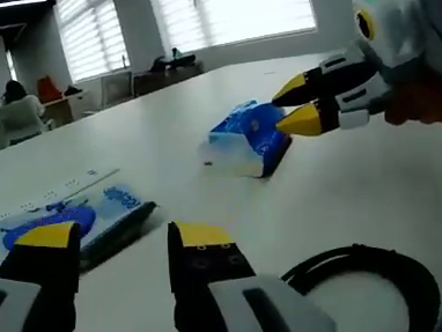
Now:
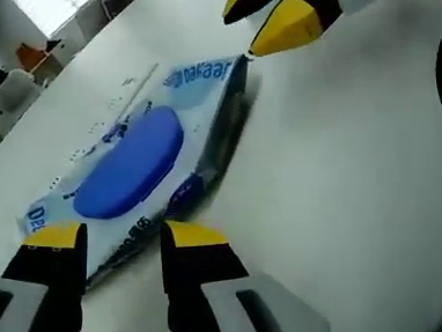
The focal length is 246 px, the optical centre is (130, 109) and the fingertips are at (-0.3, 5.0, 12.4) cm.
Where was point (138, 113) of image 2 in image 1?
[75, 203]
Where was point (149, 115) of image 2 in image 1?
[80, 209]
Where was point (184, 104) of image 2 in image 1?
[104, 213]
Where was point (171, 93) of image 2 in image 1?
[103, 201]
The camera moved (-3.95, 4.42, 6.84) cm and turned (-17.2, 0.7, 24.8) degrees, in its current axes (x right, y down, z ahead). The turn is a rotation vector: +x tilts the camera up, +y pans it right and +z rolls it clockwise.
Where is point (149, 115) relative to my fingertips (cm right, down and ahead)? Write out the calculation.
Match in image 1: (80, 209)
Lens distortion: small
With the camera's turn undone = (80, 209) rotated by (17.2, -0.7, -24.8) degrees = (109, 143)
Parallax in x = 109 − 149 = -40 px
Pixels from centre = 109 − 130 = -21 px
Depth = (focal length × move right − pixels from centre × move ahead) / parallax = (246 × (-3.95) − (-21) × 6.84) / (-40) = (-971.7 − (-143.64)) / (-40) = -828.06 / (-40) = 20.7 cm
Right of the camera = (x − centre x) × depth / focal length = (149 − 130) × 20.7 / 246 = 1.6 cm
Down from the camera = (y − centre y) × depth / focal length = (115 − 109) × 20.7 / 246 = 0.5 cm
From the fingertips = (right, down, depth) − fingertips = (1.6, 0.5, 20.7) − (-0.3, 5.0, 12.4) = (1.9, -4.5, 8.3) cm
Between the fingers? no
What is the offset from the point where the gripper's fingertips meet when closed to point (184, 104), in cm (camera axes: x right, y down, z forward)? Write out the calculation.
Match in image 1: (104, 213)
Lens distortion: small
With the camera's turn undone = (104, 213) rotated by (17.2, -0.7, -24.8) degrees = (131, 137)
Parallax in x = 131 − 184 = -53 px
Pixels from centre = 131 − 130 = 1 px
Depth = (focal length × move right − pixels from centre × move ahead) / parallax = (246 × (-3.95) − 1 × 6.84) / (-53) = (-971.7 − 6.84) / (-53) = -978.54 / (-53) = 18.5 cm
Right of the camera = (x − centre x) × depth / focal length = (184 − 130) × 18.5 / 246 = 4.1 cm
Down from the camera = (y − centre y) × depth / focal length = (104 − 109) × 18.5 / 246 = -0.4 cm
From the fingertips = (right, down, depth) − fingertips = (4.1, -0.4, 18.5) − (-0.3, 5.0, 12.4) = (4.4, -5.4, 6.1) cm
Between the fingers? no
